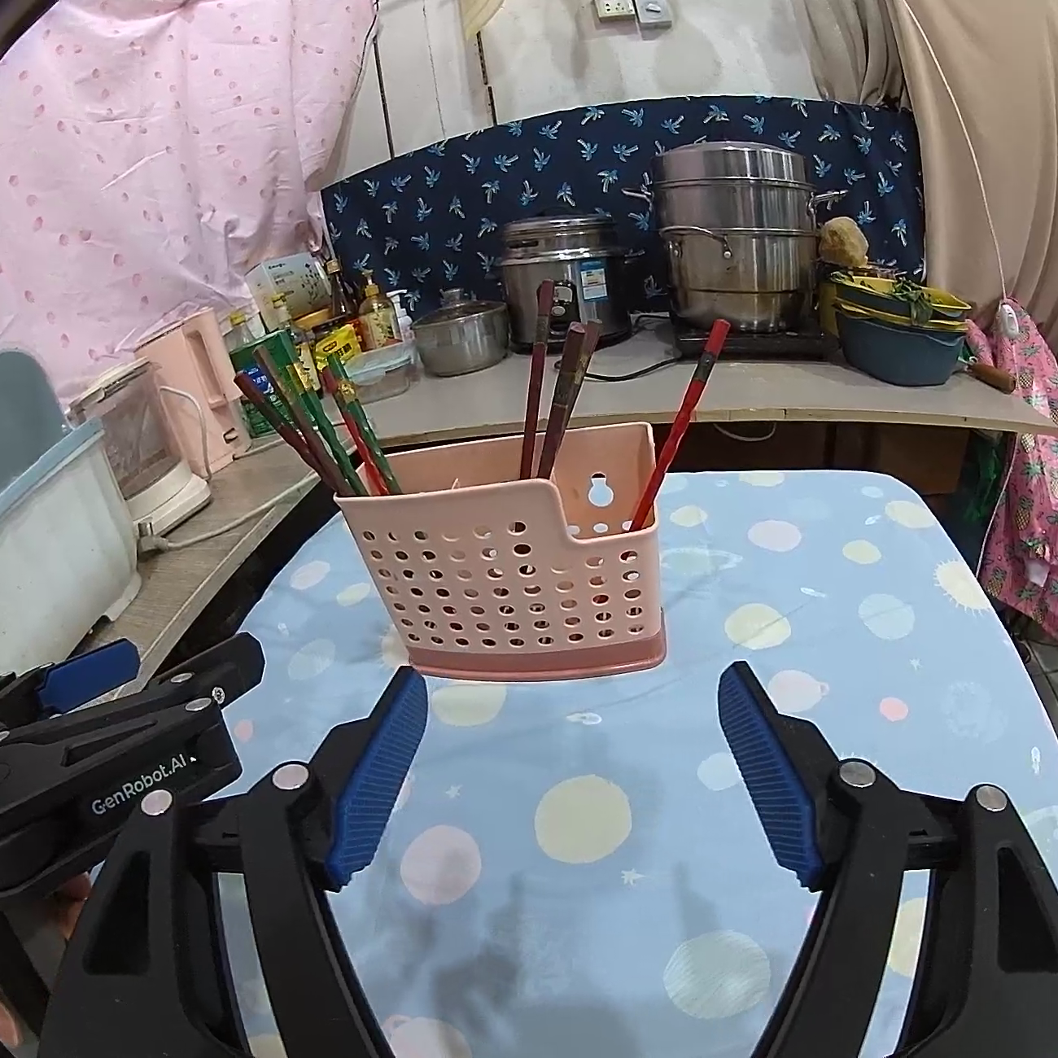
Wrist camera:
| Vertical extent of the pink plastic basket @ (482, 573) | 14.2cm |
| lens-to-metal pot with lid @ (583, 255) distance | 77.8cm |
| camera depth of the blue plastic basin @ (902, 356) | 58.8cm |
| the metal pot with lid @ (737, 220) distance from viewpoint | 61.5cm |
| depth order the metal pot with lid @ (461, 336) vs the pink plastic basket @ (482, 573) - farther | the metal pot with lid |
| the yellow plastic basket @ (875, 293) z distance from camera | 55.6cm |
